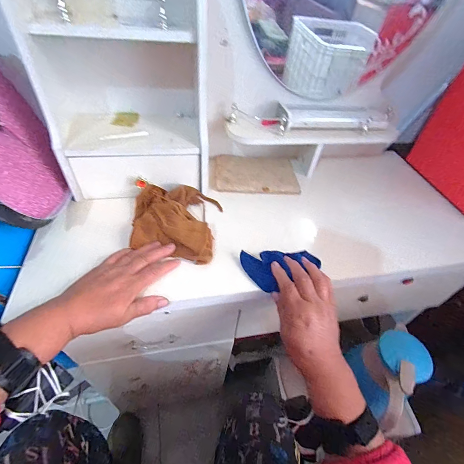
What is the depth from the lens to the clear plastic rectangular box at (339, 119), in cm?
57.4
